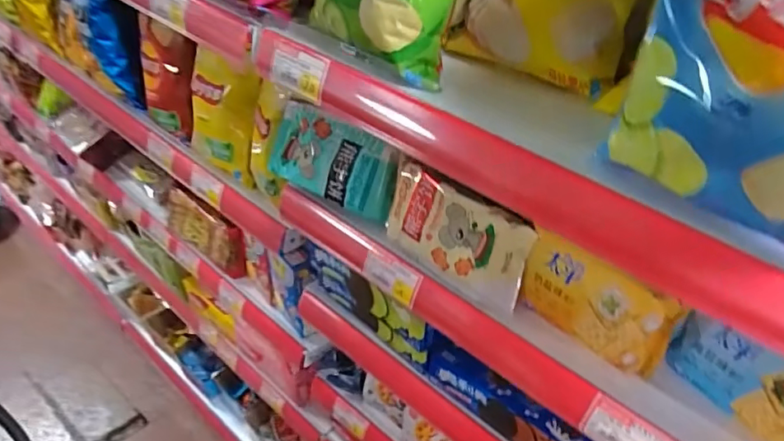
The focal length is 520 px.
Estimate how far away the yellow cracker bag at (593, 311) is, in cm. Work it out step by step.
Edge pixels: (525, 266), (668, 345)
Physical size ≈ 13.9 cm
Size in the image = sqrt((668 - 525)^2 + (345 - 266)^2) = 163 px
Distance from the camera = focal length * physical size / size in the image = 520 * 13.9 / 163 = 44.3 cm
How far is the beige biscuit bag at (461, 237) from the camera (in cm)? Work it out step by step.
Edge pixels: (391, 201), (523, 273)
Physical size ≈ 14.6 cm
Size in the image = sqrt((523 - 391)^2 + (273 - 201)^2) = 150 px
Distance from the camera = focal length * physical size / size in the image = 520 * 14.6 / 150 = 50.6 cm
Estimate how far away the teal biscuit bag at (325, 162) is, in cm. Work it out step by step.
Edge pixels: (275, 133), (394, 190)
Physical size ≈ 14.7 cm
Size in the image = sqrt((394 - 275)^2 + (190 - 133)^2) = 132 px
Distance from the camera = focal length * physical size / size in the image = 520 * 14.7 / 132 = 57.9 cm
